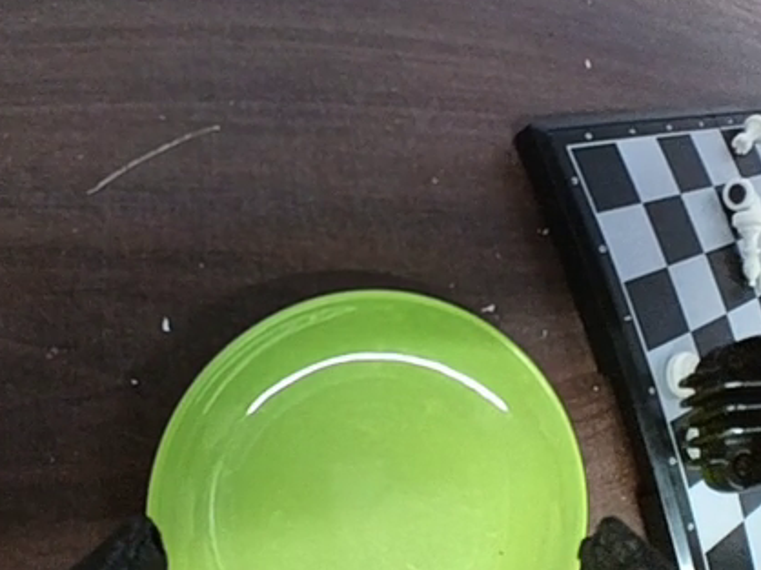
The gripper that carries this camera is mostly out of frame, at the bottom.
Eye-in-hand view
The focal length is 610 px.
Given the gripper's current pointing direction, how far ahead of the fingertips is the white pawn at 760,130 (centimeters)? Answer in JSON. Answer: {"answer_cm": 24.5}
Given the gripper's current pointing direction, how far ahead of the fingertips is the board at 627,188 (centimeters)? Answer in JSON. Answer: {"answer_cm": 18.7}
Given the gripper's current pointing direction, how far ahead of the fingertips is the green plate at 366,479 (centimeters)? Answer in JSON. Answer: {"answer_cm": 8.0}
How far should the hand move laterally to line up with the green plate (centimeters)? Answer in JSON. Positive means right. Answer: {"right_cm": -0.3}
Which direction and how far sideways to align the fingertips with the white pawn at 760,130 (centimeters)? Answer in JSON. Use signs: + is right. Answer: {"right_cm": 22.5}
